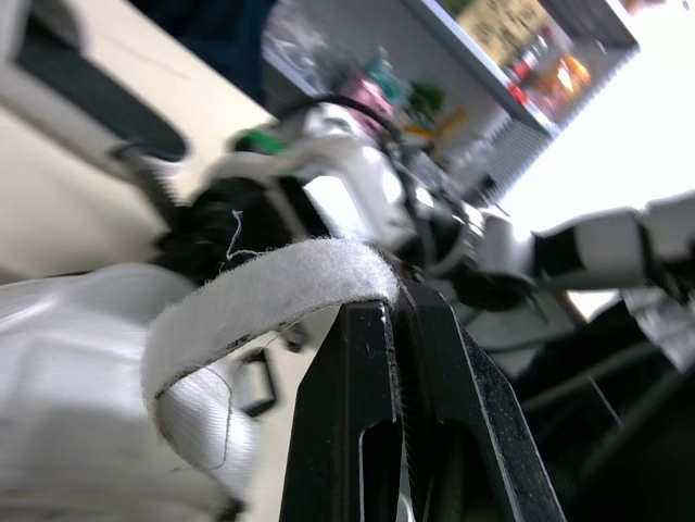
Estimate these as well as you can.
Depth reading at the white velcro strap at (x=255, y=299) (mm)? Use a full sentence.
In this image, the depth of the white velcro strap at (x=255, y=299) is roughly 71 millimetres.

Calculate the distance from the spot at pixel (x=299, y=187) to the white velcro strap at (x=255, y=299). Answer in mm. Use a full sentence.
The Euclidean distance from the spot at pixel (x=299, y=187) to the white velcro strap at (x=255, y=299) measures 79 millimetres.

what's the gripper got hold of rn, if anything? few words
a fuzzy white strap

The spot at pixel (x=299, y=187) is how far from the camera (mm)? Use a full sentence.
In camera coordinates, the spot at pixel (x=299, y=187) has a depth of 143 millimetres.

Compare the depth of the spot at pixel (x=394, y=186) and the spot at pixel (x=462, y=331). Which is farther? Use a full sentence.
Given the spot at pixel (x=394, y=186) and the spot at pixel (x=462, y=331), the farther one from the lens is the spot at pixel (x=394, y=186).

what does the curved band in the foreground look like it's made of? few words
soft, fuzzy fabric

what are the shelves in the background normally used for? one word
storage

